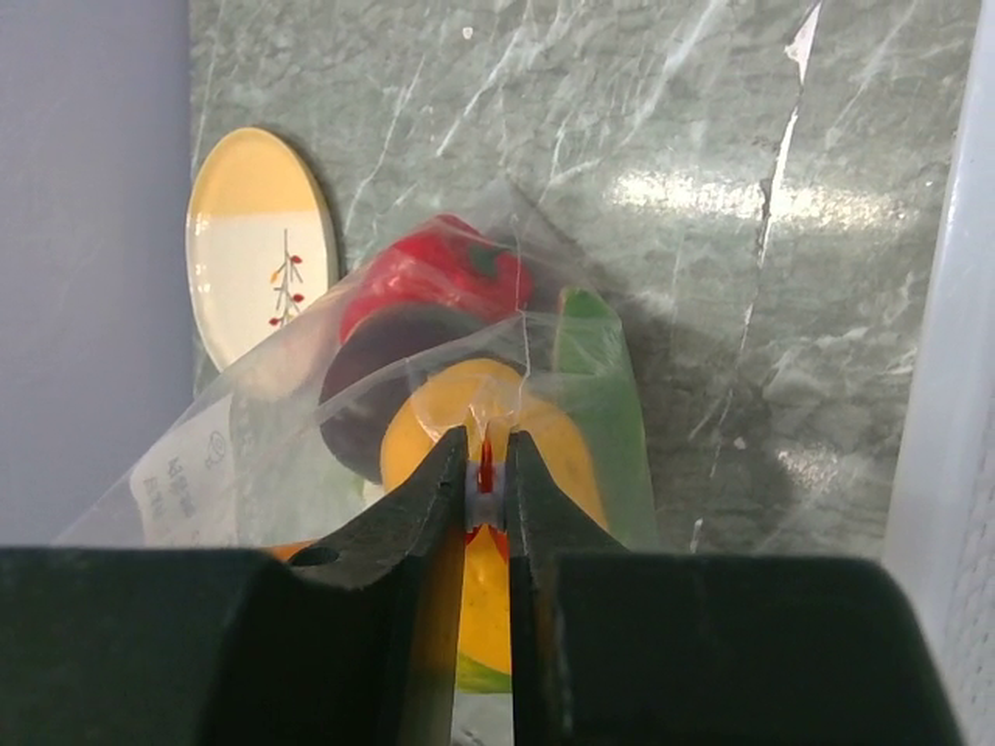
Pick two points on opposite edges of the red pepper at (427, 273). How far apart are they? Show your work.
True span ≈ 7.4 cm
Opposite edges: (361, 282), (519, 262)
Span in pixels = √((519 − 361)² + (282 − 262)²) = 159 px
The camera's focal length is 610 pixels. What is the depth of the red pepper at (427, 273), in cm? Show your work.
Distance from the camera = focal length × true span / span in pixels = 610 × 7.4 / 159 = 28.4 cm
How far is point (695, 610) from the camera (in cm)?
3.2
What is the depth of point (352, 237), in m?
0.41
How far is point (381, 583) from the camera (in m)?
0.06
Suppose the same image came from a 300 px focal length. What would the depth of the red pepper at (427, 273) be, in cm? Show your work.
Distance from the camera = focal length × true span / span in pixels = 300 × 7.4 / 159 = 14.0 cm
